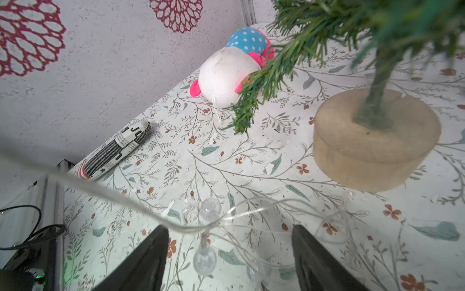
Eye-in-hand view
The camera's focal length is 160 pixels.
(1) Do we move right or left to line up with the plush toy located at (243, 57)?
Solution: Right.
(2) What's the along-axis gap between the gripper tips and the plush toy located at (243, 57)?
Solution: 27.0 centimetres.
